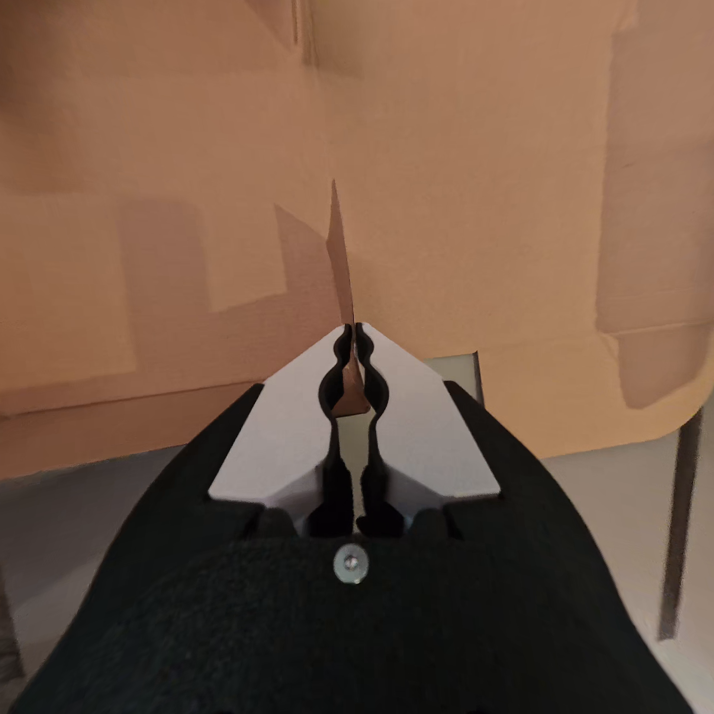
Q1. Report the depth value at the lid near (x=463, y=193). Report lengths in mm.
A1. 224 mm

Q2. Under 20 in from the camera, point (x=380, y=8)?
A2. yes

